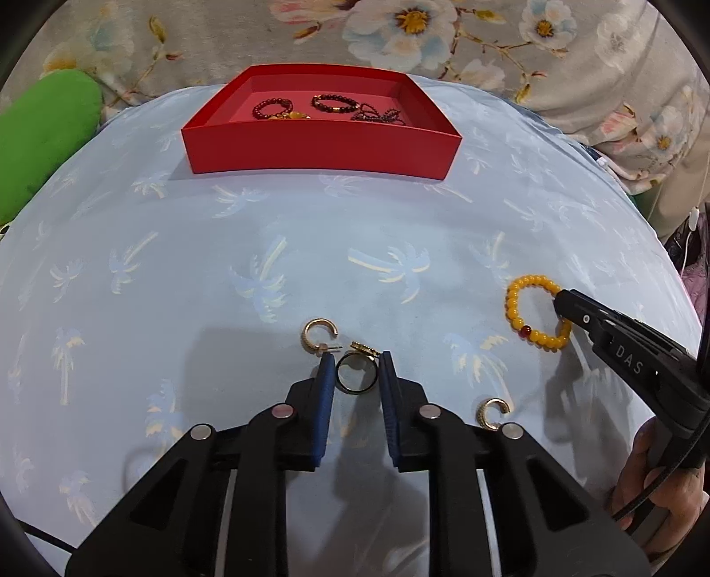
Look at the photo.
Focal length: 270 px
**Along the viewing direction, how far away is the spot at pixel (538, 370)?**
137 millimetres

**Where along the depth axis is the spot at pixel (155, 230), counting from the camera?**
159 millimetres

**For the spot at pixel (338, 398) and the spot at pixel (300, 198), which is farther from the camera?**
The spot at pixel (300, 198)

